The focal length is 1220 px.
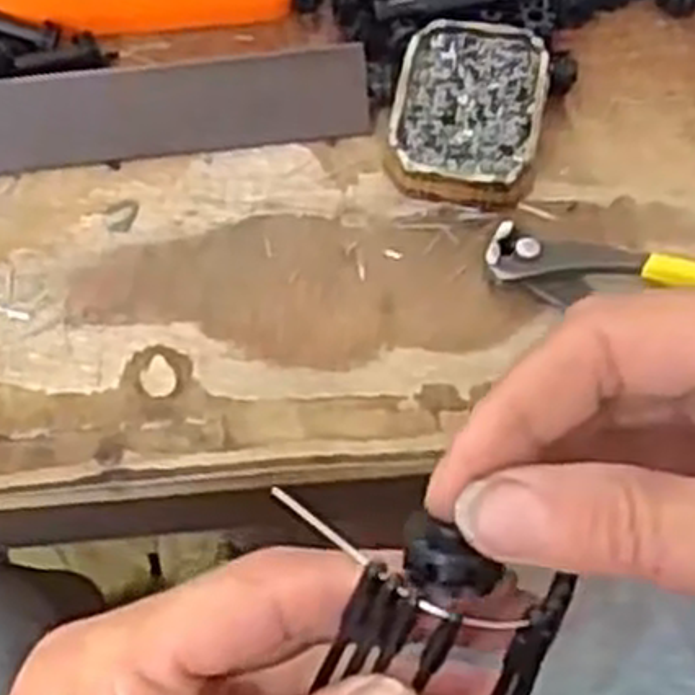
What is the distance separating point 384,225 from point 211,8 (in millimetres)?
138

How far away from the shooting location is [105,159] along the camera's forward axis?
517mm

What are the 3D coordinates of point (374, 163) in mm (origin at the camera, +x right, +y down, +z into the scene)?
(11, -78, 516)

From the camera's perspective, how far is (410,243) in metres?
0.495

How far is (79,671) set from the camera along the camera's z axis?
9.39 inches

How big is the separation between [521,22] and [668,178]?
98 millimetres

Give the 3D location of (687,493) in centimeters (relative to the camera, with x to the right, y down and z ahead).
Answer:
(6.0, 2.6, 22.0)

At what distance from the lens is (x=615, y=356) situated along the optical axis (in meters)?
0.231

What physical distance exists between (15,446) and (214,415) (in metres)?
0.073

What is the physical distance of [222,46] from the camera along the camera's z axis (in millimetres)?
555

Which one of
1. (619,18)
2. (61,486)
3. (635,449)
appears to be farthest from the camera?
(619,18)

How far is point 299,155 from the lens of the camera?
1.704 ft

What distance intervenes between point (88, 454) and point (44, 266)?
3.49 inches

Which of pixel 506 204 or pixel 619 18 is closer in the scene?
pixel 506 204

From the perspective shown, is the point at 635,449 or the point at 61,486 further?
the point at 61,486

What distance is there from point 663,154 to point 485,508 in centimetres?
33.1

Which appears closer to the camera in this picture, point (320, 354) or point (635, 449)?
point (635, 449)

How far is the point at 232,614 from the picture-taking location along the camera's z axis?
240 mm

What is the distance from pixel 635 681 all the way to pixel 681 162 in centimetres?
21.2

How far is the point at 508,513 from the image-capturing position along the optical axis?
0.226 metres

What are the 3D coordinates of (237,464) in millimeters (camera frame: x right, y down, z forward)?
(-40, 42, 444)

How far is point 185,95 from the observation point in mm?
515

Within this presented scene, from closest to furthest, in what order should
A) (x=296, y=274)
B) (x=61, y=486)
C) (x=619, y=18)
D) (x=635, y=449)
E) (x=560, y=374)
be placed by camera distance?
(x=560, y=374) → (x=635, y=449) → (x=61, y=486) → (x=296, y=274) → (x=619, y=18)
